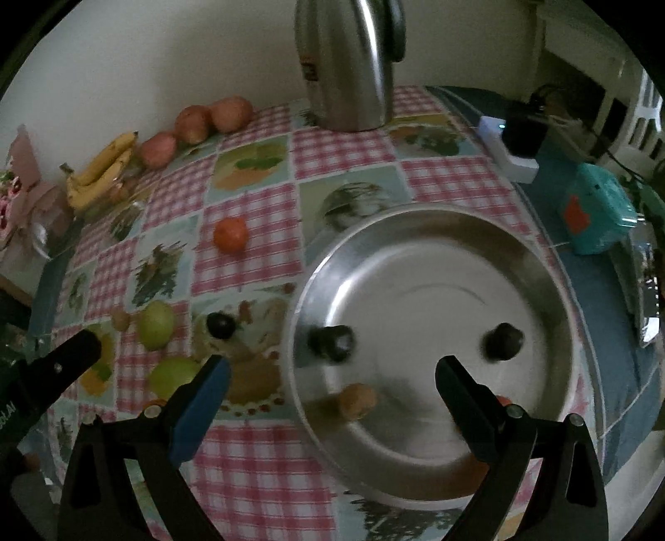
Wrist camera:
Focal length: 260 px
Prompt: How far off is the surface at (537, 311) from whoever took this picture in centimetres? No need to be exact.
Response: Close to 17 centimeters.

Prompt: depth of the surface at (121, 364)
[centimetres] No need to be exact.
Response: Close to 21 centimeters.

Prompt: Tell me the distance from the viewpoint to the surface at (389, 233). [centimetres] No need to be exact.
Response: It's about 21 centimeters away.

